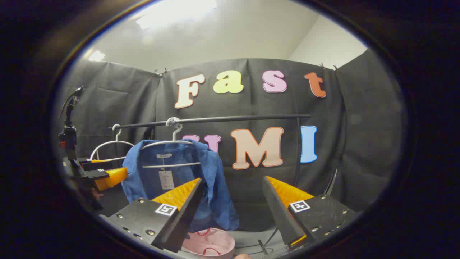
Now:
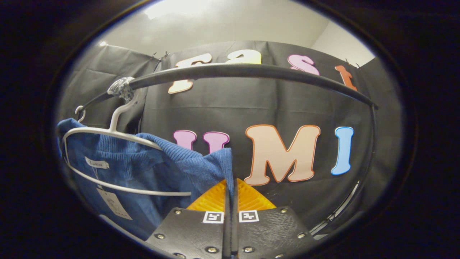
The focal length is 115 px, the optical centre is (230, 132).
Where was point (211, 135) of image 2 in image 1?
[209, 137]
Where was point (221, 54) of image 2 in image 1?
[212, 74]
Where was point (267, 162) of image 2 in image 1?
[246, 153]
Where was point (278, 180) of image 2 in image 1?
[255, 165]
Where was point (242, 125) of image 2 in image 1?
[229, 129]
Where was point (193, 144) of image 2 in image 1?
hidden
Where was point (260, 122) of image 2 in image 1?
[240, 127]
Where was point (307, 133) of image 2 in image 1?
[273, 133]
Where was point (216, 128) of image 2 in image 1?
[212, 133]
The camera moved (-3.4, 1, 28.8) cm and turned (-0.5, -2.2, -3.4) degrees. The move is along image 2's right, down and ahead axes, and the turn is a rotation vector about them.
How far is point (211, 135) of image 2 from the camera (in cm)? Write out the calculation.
Same point in image 1: (209, 137)
Lens distortion: small
With the camera's turn undone = (209, 137) rotated by (0.5, 2.2, 3.4) degrees = (213, 135)
Shift in x = 213 - 211 = 2 px, too small to triangulate
Depth: about 52.4 cm
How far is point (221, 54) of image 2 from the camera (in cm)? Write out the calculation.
Same point in image 1: (212, 74)
Lens distortion: too large to triangulate
Depth: about 61.0 cm
